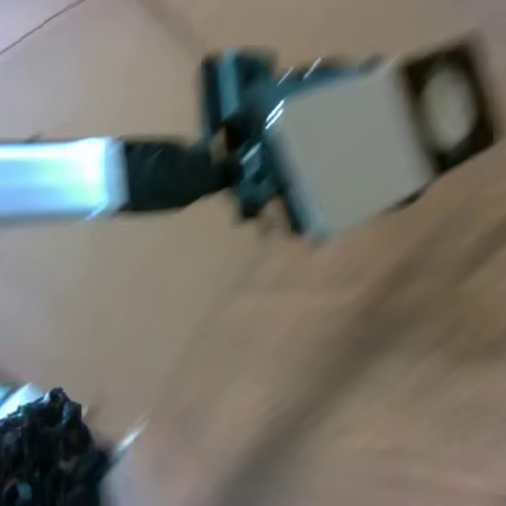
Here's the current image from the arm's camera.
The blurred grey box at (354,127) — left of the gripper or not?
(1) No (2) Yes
(1) No
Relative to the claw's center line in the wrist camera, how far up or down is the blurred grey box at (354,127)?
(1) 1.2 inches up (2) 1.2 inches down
(1) 1.2 inches up
